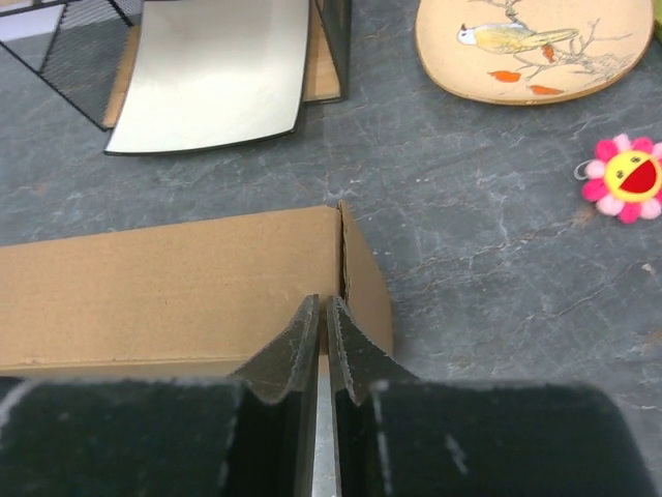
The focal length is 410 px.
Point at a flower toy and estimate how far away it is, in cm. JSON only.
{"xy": [624, 175], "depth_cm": 29.9}
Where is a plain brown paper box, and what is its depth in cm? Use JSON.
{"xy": [189, 297], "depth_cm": 16.5}
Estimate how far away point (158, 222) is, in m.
0.419
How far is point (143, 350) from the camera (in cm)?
15.7
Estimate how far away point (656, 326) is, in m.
0.280
